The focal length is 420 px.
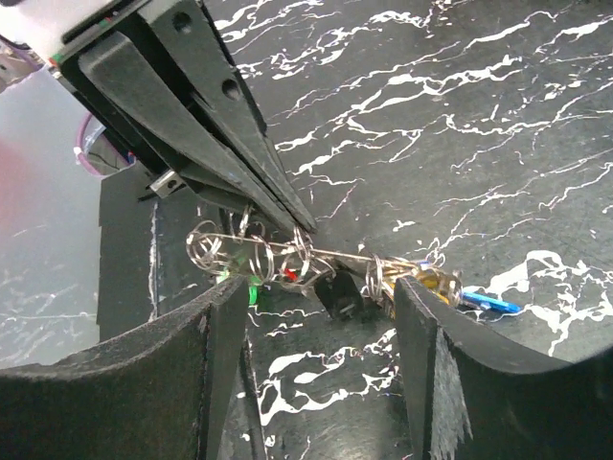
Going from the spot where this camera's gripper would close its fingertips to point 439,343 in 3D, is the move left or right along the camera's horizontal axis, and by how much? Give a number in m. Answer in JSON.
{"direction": "right", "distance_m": 0.023}

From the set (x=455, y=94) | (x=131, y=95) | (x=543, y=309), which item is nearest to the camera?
(x=131, y=95)

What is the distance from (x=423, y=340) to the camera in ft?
0.32

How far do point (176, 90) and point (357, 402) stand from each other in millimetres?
199

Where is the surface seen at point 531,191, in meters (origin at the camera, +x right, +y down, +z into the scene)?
(0.160, -0.028, 0.282)

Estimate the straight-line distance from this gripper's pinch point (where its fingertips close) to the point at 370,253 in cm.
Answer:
15.6

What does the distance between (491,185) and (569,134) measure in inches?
2.83

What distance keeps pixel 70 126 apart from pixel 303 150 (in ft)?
1.09

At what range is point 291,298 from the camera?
0.30 m

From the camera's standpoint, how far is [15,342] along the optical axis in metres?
0.37

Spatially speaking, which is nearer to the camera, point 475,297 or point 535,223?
point 475,297

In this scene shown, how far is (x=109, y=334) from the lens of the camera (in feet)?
1.11

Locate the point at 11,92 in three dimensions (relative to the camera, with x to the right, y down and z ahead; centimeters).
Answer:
(-42.6, -19.9, 63.6)

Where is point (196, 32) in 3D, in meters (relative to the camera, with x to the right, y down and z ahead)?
(-0.046, -0.084, 0.180)

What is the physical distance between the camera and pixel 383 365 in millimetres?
256

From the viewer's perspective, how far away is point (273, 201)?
0.21m

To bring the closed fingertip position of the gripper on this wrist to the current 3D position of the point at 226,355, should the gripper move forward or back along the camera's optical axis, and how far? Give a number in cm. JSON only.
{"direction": "back", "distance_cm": 2.9}

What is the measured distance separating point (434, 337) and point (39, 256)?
439 mm

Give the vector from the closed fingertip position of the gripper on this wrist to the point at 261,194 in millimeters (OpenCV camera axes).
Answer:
(-26, -36, 55)

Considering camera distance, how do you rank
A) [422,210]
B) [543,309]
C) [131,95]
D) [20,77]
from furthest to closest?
[20,77] → [422,210] → [543,309] → [131,95]

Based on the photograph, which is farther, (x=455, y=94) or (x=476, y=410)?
(x=455, y=94)

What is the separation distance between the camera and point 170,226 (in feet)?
1.26

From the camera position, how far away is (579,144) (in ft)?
0.94

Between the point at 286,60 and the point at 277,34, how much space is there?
0.06 meters

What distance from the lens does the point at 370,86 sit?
1.286ft

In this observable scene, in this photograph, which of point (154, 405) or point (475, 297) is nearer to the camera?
point (154, 405)

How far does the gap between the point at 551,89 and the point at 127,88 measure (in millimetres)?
313
